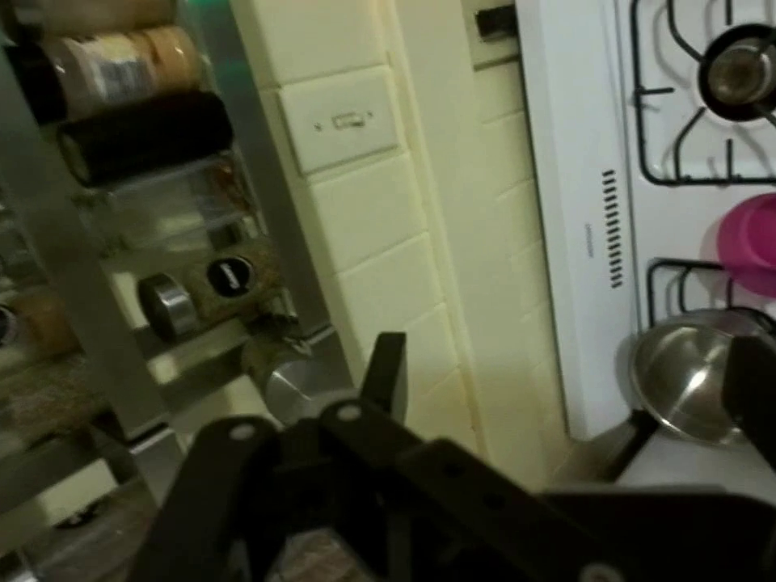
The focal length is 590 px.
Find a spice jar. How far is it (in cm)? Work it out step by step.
Pixel: (197, 296)
Edge pixels: (200, 261), (222, 320)
Size in pixels = sqrt((222 - 200)^2 + (320 - 261)^2) = 63 px
Real size: about 4.0 cm
Depth = focal length * real size / size in pixels = 590 * 4.0 / 63 = 37.5 cm
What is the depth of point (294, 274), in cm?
40.5
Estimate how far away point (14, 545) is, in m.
0.362
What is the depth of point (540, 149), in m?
0.703
